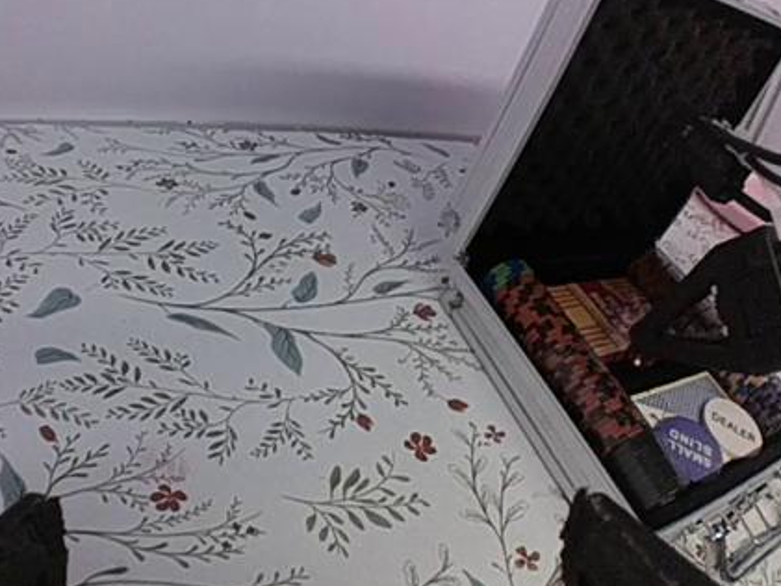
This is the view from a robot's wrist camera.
After applying np.flipud to the image, which would appear lower, the metal handle or the case lid?
[a] the case lid
[b] the metal handle
a
If this photo were flipped upside down, would the metal handle appear below the case lid?
[a] no
[b] yes
a
